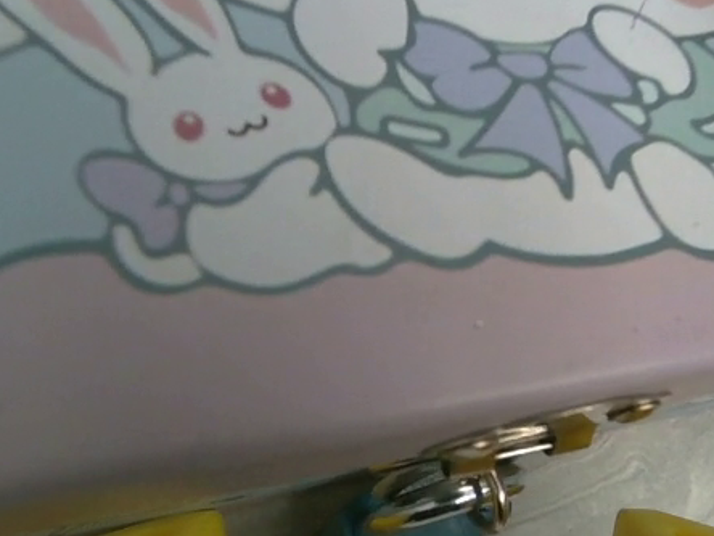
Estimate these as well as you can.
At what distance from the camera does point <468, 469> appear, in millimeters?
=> 93
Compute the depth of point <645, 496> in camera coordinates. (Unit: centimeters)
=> 11.8
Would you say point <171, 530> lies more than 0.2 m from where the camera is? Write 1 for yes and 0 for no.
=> 0
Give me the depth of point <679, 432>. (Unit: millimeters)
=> 126
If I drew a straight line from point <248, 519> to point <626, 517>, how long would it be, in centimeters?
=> 5.9
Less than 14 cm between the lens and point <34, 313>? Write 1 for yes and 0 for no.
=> 1
